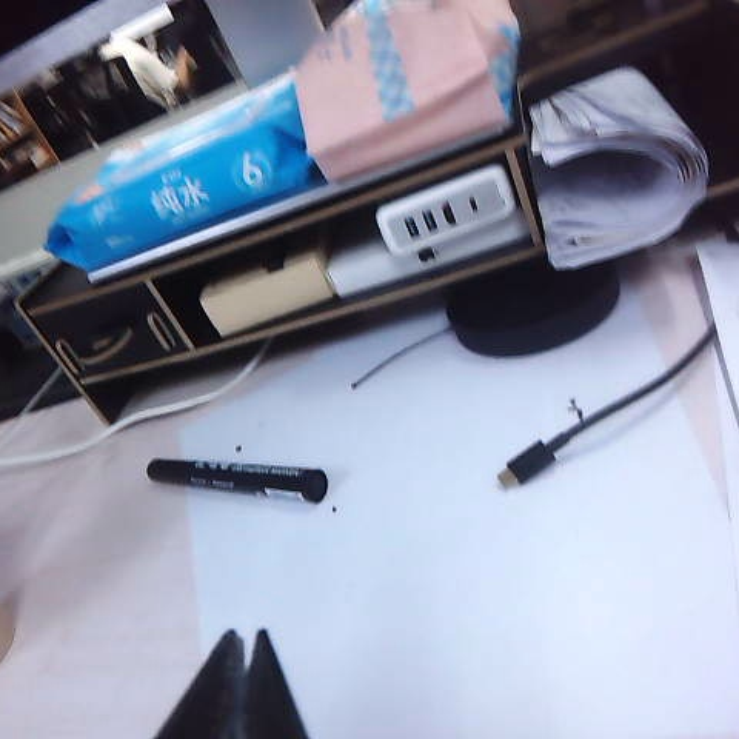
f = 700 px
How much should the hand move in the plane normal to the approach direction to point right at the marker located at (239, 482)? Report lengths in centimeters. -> left 3.9 centimeters / down 17.8 centimeters
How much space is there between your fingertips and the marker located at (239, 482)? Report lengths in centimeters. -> 29.9 centimeters
